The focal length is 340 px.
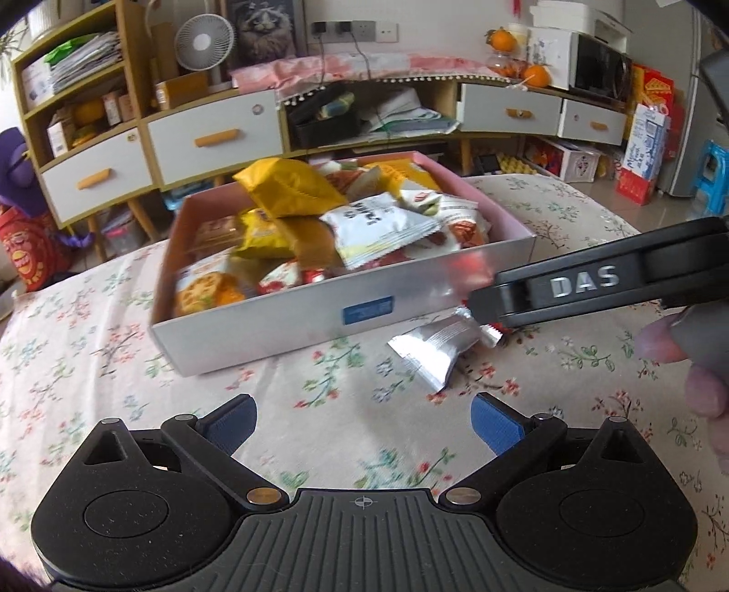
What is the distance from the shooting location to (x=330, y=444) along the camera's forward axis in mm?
161

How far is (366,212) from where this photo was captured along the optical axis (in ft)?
0.72

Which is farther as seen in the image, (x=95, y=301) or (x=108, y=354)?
(x=95, y=301)

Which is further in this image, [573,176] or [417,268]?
[573,176]

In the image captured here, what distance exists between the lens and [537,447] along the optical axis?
0.07 meters

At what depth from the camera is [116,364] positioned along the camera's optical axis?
201 millimetres

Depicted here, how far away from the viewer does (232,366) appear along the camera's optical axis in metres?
0.20

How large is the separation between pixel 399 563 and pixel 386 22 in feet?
4.47

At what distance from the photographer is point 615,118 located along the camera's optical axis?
3.312 ft

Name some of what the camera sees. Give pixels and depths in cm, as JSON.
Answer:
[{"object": "silver packet", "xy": [437, 349], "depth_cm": 17.9}, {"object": "fan", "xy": [204, 46], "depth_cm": 65.2}, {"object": "pink-rimmed white box", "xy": [254, 327], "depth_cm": 18.1}]

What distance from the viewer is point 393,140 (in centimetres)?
90.7

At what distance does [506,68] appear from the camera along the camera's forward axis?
981 mm

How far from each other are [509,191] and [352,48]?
3.136 ft

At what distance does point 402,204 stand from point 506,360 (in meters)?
0.14

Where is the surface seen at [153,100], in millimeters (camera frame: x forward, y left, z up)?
(669, 588, 596)

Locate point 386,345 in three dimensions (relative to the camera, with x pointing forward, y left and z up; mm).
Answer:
(201, -13, -18)

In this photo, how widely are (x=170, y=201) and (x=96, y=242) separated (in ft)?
0.97

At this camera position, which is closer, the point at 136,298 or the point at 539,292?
the point at 539,292
